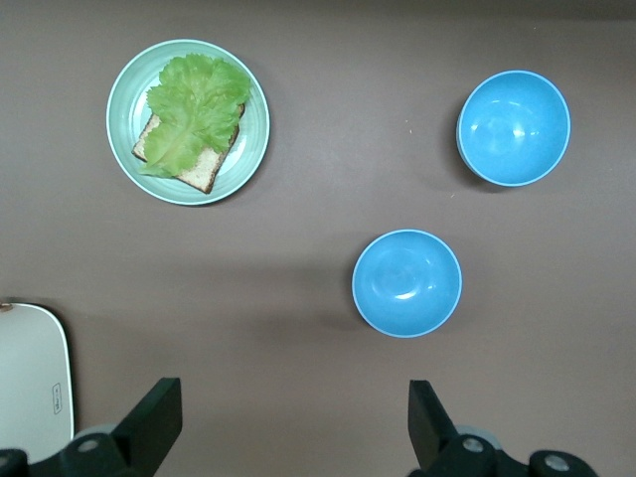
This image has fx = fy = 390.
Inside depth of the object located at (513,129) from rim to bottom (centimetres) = 4.3
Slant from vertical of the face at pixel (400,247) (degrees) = 61
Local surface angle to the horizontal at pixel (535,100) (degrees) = 52
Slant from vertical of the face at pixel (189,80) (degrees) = 83
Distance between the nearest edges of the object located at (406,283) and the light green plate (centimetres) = 17.1
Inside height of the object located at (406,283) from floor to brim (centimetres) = 4.0
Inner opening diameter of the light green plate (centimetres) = 19.2
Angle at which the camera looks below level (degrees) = 85
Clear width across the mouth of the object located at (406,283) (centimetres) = 11.7
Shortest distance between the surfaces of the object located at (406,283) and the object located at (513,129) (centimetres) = 9.5
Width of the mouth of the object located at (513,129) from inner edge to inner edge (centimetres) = 12.3
